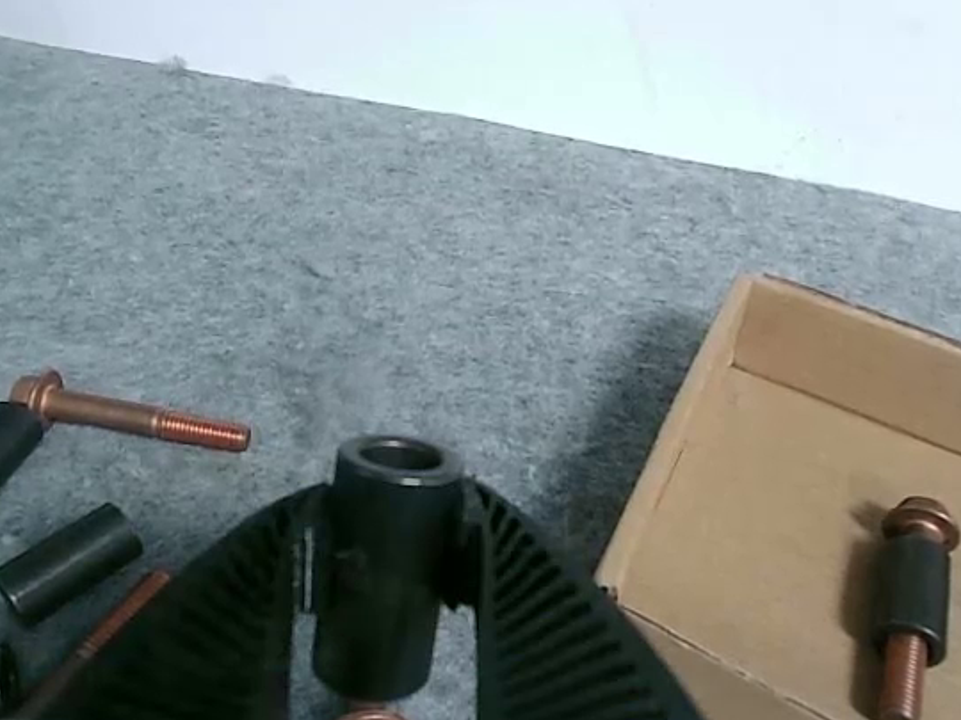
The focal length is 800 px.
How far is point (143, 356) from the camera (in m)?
0.29
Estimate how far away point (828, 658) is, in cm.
22.3
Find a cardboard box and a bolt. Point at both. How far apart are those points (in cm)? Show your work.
Cardboard box: pixel (821, 413), depth ≈ 29.8 cm
Bolt: pixel (41, 392), depth ≈ 25.5 cm
Offset across the image ≈ 26.7 cm
Depth offset = 29.8 − 25.5 = 4.3 cm
Total distance = √(offset across the image² + depth offset²) = √(26.7² + 4.3²) = 27.0 cm
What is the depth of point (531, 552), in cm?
10.9
